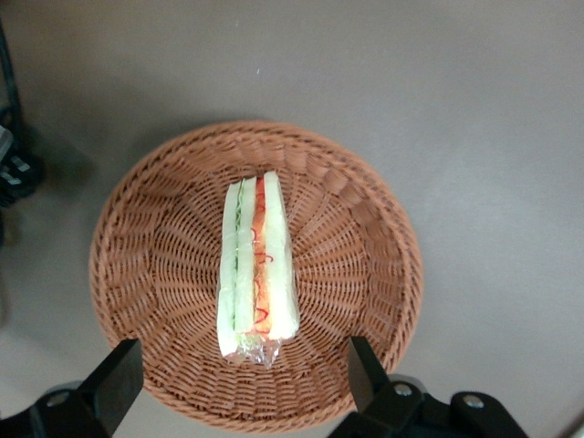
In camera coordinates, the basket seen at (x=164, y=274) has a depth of 0.351 metres.
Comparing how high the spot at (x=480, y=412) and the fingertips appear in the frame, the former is lower.
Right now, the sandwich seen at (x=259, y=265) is 0.100 metres from the gripper tips.
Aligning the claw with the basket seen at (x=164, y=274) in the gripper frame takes 0.116 metres left and 0.029 metres down.
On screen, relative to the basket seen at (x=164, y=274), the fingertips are lower.
